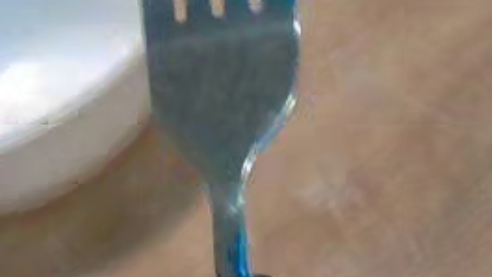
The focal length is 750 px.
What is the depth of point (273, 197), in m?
0.23
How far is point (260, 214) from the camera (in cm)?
22.6
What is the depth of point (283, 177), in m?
0.23
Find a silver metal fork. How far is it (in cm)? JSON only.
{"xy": [223, 65], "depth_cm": 11.5}
